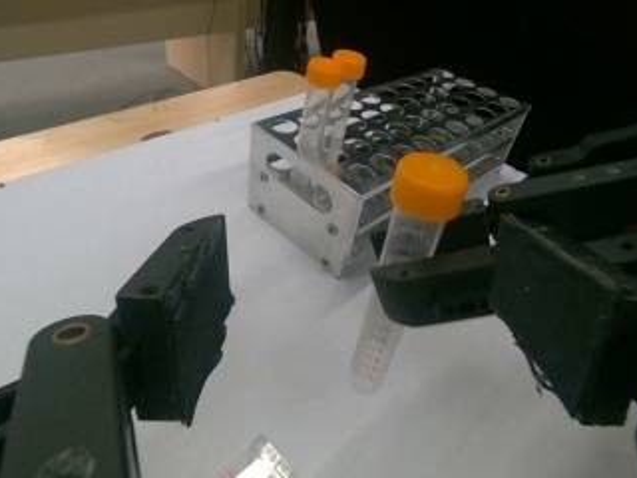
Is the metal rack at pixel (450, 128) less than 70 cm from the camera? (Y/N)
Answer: Y
